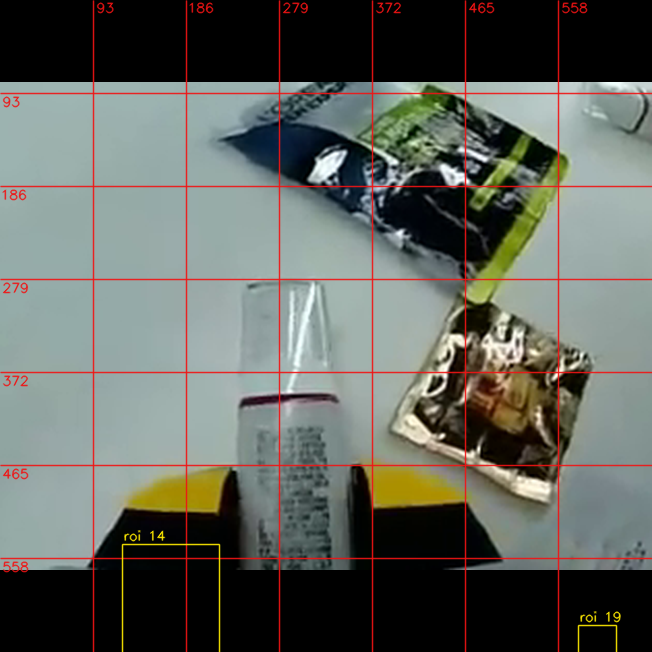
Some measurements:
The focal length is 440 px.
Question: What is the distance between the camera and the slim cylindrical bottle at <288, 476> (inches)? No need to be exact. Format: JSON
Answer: {"result_in": 4}

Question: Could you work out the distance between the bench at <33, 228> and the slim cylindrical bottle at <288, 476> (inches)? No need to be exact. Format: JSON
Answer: {"result_in": 7}

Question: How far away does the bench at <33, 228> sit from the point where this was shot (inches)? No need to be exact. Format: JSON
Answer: {"result_in": 7}

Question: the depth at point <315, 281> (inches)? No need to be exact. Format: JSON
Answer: {"result_in": 6}

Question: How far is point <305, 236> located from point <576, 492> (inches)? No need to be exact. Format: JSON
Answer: {"result_in": 6}

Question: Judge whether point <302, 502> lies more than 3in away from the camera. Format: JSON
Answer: {"result": true}

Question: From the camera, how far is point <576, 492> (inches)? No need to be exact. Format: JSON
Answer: {"result_in": 5}

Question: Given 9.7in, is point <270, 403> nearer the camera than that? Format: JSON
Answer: {"result": true}

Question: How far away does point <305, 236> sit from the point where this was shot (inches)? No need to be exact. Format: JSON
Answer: {"result_in": 7}

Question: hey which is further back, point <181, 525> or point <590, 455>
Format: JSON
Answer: {"result": "point <590, 455>"}

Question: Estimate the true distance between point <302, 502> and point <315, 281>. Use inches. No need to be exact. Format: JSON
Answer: {"result_in": 3}

